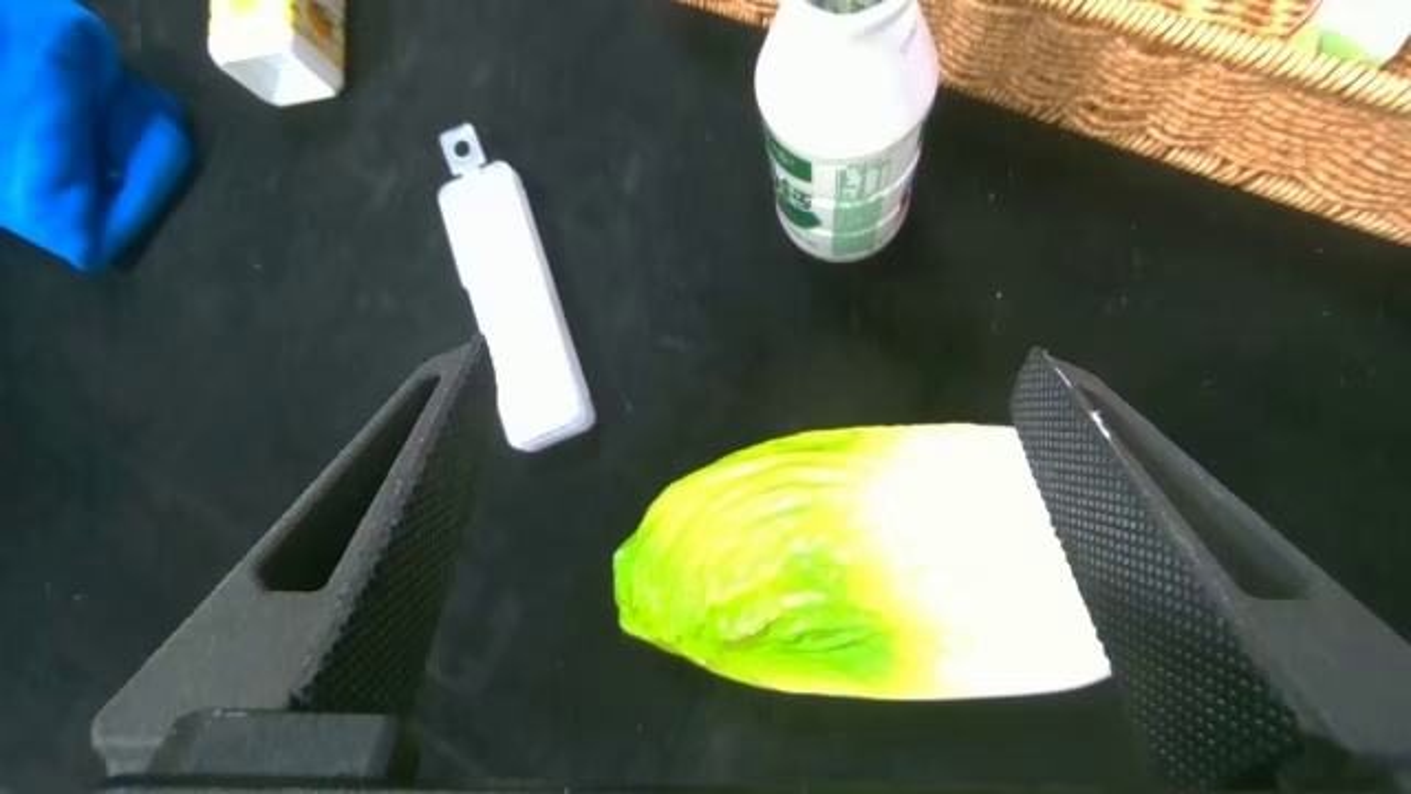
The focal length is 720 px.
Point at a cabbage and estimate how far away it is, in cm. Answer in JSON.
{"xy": [845, 565], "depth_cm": 21.1}
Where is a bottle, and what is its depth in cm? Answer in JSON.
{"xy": [849, 69], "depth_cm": 18.1}
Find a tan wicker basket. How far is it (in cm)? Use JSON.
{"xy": [1173, 78], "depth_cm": 23.0}
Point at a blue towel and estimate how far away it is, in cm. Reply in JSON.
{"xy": [95, 144], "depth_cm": 33.6}
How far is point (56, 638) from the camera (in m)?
0.331
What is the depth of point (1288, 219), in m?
0.261
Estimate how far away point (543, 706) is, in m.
0.283
